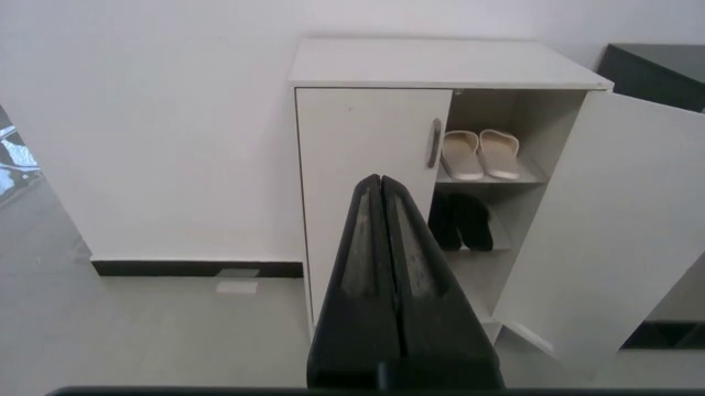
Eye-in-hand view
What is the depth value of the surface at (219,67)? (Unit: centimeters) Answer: 78.7
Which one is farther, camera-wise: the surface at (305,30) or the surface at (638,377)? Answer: surface at (638,377)
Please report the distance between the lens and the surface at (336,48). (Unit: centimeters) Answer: 70.7
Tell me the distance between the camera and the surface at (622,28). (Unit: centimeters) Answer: 77.1
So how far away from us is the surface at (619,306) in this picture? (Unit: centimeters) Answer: 74.2
